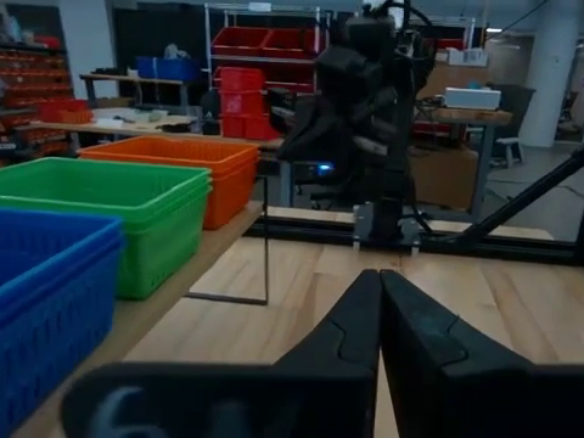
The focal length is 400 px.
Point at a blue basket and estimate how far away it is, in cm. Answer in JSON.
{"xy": [38, 312], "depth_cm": 16.8}
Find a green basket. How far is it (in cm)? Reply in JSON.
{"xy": [51, 187], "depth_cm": 33.9}
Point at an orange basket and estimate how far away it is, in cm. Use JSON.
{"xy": [236, 164], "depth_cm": 40.0}
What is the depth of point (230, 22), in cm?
447.0
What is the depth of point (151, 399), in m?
0.03
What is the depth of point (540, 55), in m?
4.83
